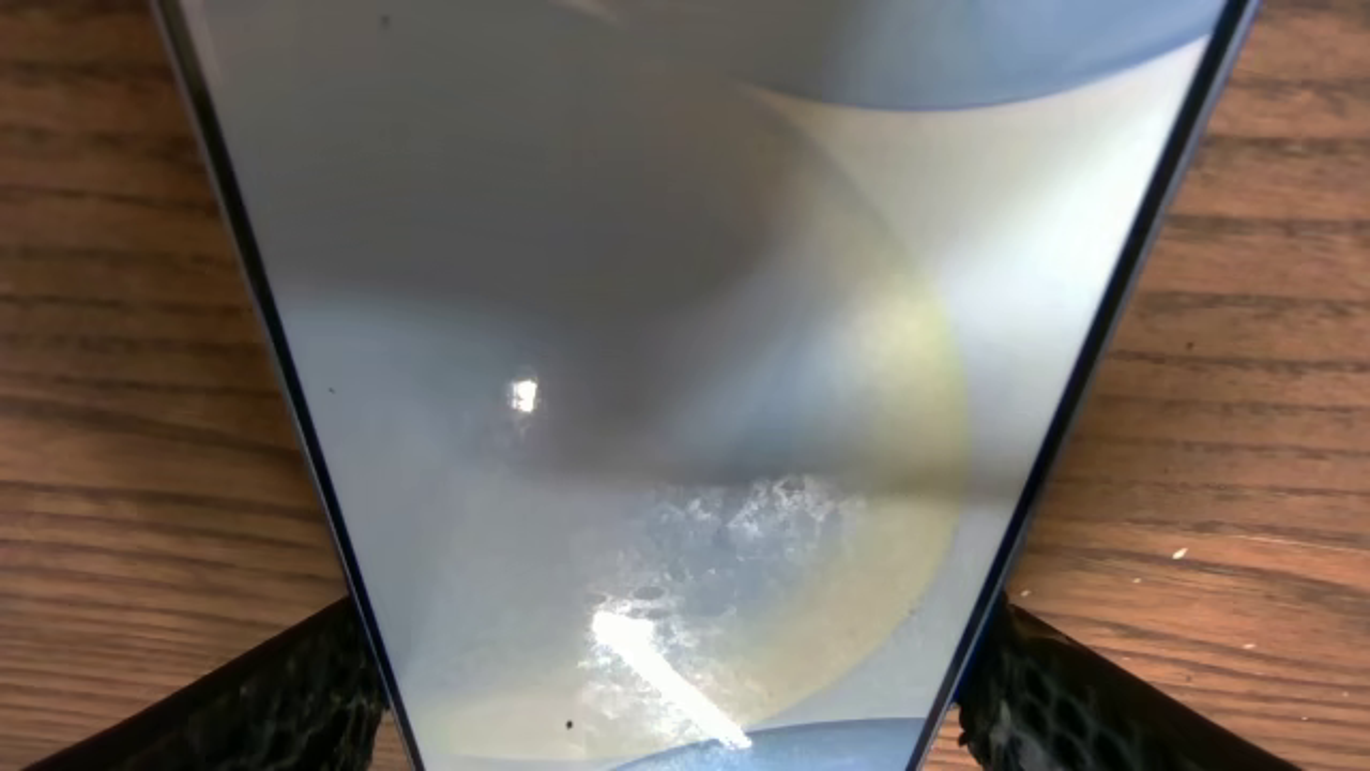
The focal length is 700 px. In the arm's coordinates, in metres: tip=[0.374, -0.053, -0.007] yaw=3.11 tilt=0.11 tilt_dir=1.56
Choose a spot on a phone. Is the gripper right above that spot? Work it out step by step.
Phone: pixel (692, 253)
Where the gripper would land: (679, 632)
Error right in the image ≈ 0.001 m
Error up in the image ≈ 0.056 m
Image right, in the arm's axes = (cos(yaw), sin(yaw)) = (cos(3.11), sin(3.11)) = (-1.000, 0.032)
Image up, in the arm's axes = (-sin(yaw), cos(yaw)) = (-0.032, -1.000)
Move = error right × image right + error up × image up = 0.001 × (-1.000, 0.032) + 0.056 × (-0.032, -1.000) = (-0.003, -0.056) m
New position = tip + move = (0.374, -0.053) + (-0.003, -0.056) = (0.371, -0.109) m
Distance to move = √((-0.003)² + (-0.056)²) = 0.056 m
Lined up (within 0.02 m)? 0.056 ≥ 0.02, so no
